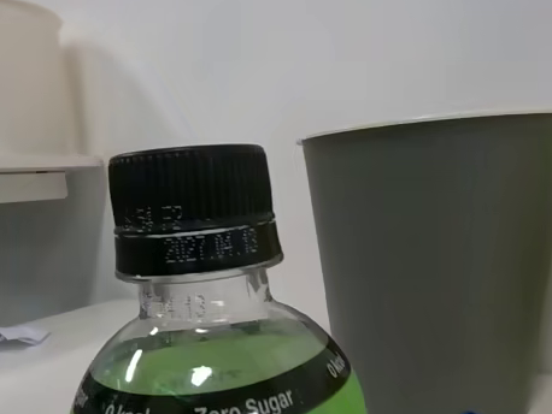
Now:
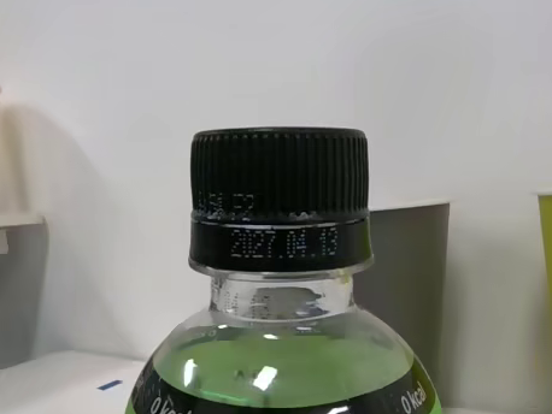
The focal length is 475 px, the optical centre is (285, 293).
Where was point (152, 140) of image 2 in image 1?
[212, 69]
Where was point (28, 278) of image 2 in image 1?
[86, 223]
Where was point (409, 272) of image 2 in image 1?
[517, 200]
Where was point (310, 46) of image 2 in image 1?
out of view
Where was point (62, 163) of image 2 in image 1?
[119, 99]
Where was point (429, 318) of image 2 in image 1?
[535, 260]
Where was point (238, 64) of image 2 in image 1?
out of view
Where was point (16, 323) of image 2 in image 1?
[74, 268]
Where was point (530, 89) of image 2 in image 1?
out of view
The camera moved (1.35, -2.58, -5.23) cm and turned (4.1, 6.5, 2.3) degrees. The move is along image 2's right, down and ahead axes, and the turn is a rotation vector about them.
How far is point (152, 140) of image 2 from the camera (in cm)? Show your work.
Match in image 1: (212, 69)
Lens distortion: small
Without the rotation = (212, 69) rotated by (-4.1, -6.5, -2.3) degrees = (150, 108)
Shift in y = 108 - 140 = -32 px
Pixels from centre = 108 - 293 = -185 px
Depth = (focal length * move down - pixels from centre * move ahead) / shift = (475 * (-2.58) - (-185) * (-5.23)) / (-32) = (-1225.5 - 967.55) / (-32) = -2193.05 / (-32) = 68.5 cm
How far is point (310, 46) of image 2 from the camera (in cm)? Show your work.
Match in image 1: out of view, so can't triangulate
Depth ~ 51.7 cm
